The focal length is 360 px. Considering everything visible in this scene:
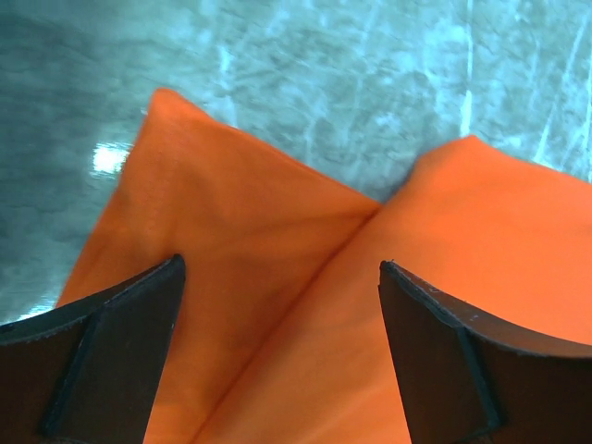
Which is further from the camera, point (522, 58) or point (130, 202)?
point (522, 58)

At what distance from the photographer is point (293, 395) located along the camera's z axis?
167 mm

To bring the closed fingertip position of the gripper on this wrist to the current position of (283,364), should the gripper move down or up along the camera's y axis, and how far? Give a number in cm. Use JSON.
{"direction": "down", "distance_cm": 4.7}

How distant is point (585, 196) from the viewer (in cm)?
22.9

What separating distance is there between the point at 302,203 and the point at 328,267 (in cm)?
3.4

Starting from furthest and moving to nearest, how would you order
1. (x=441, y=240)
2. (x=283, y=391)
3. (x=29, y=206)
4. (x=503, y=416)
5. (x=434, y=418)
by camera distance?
1. (x=441, y=240)
2. (x=283, y=391)
3. (x=29, y=206)
4. (x=434, y=418)
5. (x=503, y=416)

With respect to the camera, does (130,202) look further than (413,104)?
No

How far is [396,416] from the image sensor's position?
192 millimetres

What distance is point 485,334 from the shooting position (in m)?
0.074

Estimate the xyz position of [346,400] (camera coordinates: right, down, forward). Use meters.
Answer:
(0.026, 0.087, 0.178)

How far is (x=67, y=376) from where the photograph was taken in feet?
0.247

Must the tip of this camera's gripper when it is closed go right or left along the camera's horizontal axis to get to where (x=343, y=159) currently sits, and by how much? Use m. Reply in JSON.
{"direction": "right", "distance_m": 0.029}

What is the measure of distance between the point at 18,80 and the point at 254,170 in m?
0.091

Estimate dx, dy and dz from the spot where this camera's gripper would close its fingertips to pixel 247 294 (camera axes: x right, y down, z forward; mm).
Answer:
(-15, 14, 14)

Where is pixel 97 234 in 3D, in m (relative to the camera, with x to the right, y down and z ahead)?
(-0.078, 0.004, 0.142)

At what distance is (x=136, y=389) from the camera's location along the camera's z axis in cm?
10.7

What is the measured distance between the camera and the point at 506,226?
8.36 inches

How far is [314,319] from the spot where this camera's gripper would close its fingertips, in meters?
0.037

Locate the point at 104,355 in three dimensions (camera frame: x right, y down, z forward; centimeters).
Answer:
(-4.7, 3.3, 8.9)

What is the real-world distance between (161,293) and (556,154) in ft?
0.782

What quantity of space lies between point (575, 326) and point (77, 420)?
29.9 cm

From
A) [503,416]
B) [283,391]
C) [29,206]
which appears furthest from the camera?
[283,391]

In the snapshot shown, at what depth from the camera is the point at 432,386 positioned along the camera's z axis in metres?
0.092

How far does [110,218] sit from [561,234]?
0.261 meters

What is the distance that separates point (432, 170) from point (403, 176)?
16 millimetres

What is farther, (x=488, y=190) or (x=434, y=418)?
(x=488, y=190)

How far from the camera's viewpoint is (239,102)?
15.4cm
